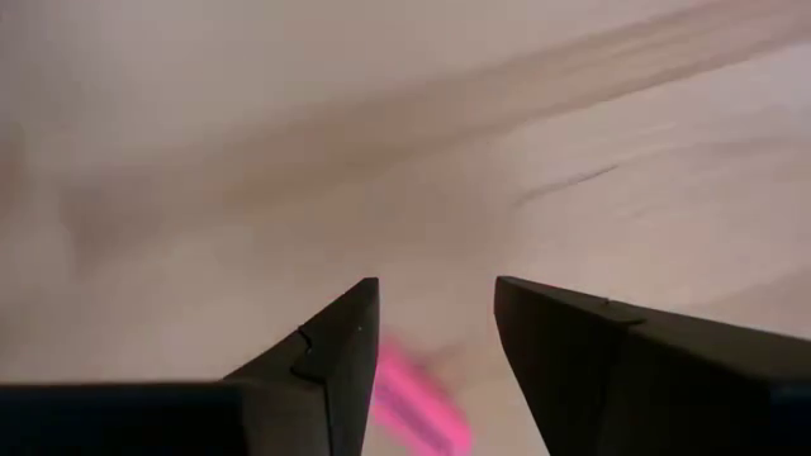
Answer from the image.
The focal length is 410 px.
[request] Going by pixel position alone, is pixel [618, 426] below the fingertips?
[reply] Yes.
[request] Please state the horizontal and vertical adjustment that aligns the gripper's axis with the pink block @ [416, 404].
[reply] To center the pink block @ [416, 404] on the tool axis, the gripper moves 0.006 m left and 0.068 m down.
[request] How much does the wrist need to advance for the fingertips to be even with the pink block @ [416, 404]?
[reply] The along-axis distance from the fingertips to the pink block @ [416, 404] works out to 0.032 m.
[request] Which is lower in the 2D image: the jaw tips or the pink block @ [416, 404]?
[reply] The pink block @ [416, 404] is lower in the 2D image.
